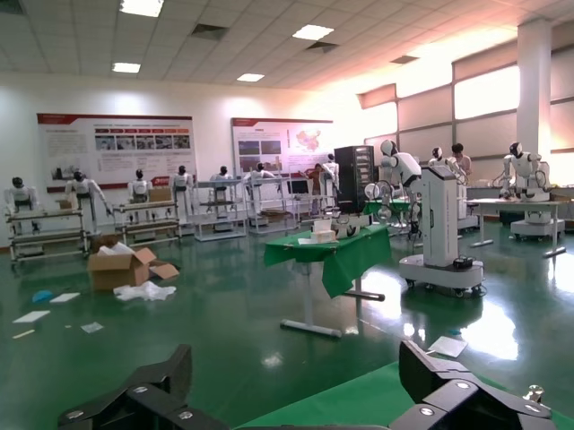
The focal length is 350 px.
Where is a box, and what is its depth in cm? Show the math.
Pixel: (112, 272)
Edge pixels: (120, 254), (124, 285)
Apparent size = √((124 - 120)² + (285 - 254)²) = 31 px
Physical size ≈ 36.7 cm
Depth = focal length · physical size / apparent size = 350 · 36.7 / 31 = 414.4 cm
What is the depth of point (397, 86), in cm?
926.1
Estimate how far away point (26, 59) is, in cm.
638.8
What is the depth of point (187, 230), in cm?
773.2
